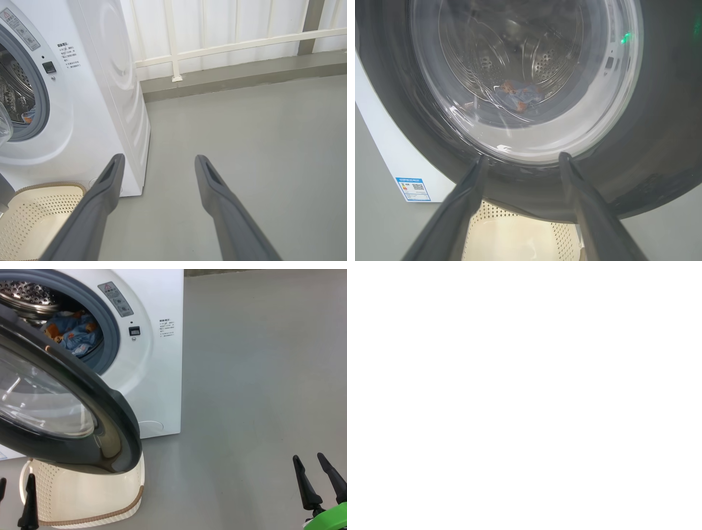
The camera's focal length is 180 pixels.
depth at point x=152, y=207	557 millimetres
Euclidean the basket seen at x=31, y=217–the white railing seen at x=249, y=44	1375 millimetres
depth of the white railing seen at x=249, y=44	1118 millimetres
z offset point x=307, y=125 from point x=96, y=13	406 millimetres
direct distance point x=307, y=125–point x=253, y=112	223 millimetres
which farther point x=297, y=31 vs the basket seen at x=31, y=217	point x=297, y=31
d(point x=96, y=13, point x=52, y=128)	303 millimetres
